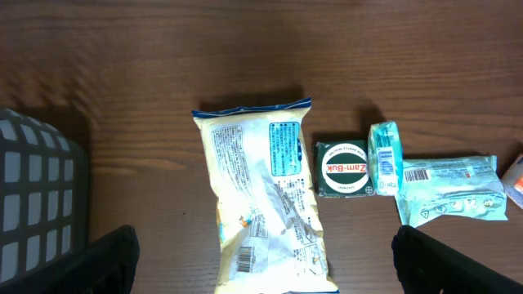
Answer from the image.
> If an object at the centre and the grey basket at column 44, row 172 were listed from right to left, would the grey basket at column 44, row 172 be listed before or after the centre object?
[A] after
[B] before
A
> Is the grey basket at column 44, row 172 neither left of the centre nor in the exact middle of the photo?
[A] no
[B] yes
A
